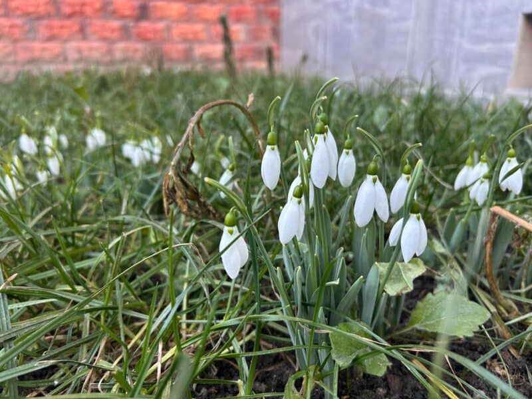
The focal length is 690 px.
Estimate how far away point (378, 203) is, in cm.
29.0
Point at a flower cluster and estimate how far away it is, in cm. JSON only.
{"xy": [483, 177], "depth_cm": 34.0}
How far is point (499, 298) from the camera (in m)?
0.34
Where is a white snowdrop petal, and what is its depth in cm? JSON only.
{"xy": [320, 163], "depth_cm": 27.7}
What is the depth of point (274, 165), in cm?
28.9
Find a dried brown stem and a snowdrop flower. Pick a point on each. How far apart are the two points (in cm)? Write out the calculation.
Dried brown stem: pixel (179, 173), depth: about 33.8 cm
Snowdrop flower: pixel (233, 249), depth: about 28.3 cm
Gap in the image plane: about 4.4 cm
Depth gap = 33.8 - 28.3 = 5.5 cm
Straight-line distance = sqrt(gap in the image plane^2 + depth gap^2) = sqrt(4.4^2 + 5.5^2) = 7.0 cm
